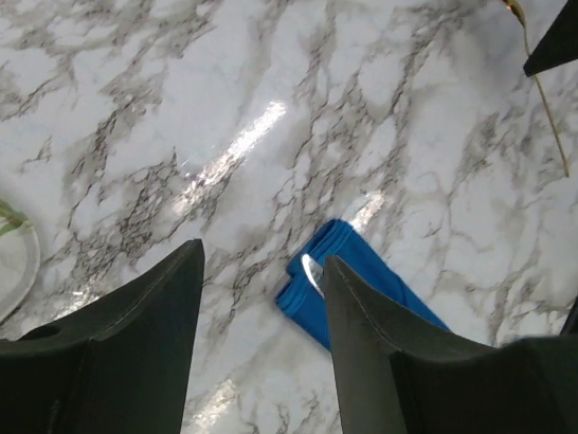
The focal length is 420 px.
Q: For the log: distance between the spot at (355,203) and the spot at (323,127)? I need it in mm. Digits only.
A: 77
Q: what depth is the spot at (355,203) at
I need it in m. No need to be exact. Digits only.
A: 0.39
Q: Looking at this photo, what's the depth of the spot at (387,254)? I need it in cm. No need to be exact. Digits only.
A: 39
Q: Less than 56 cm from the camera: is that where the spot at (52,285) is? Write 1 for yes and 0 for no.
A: 1
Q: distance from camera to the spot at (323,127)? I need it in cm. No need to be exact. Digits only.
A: 39
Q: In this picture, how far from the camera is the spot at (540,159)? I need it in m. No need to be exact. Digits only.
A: 0.48
